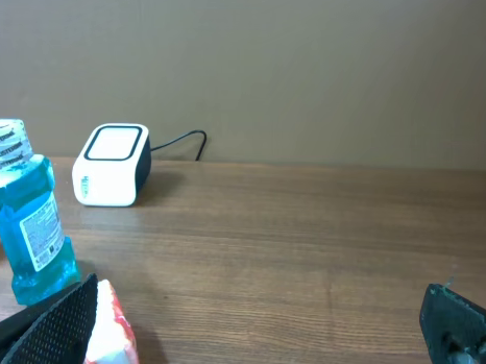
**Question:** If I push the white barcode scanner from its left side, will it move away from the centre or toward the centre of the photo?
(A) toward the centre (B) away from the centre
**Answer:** (A)

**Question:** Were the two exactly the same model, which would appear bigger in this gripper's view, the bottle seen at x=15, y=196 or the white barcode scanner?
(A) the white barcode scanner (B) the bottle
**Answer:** (B)

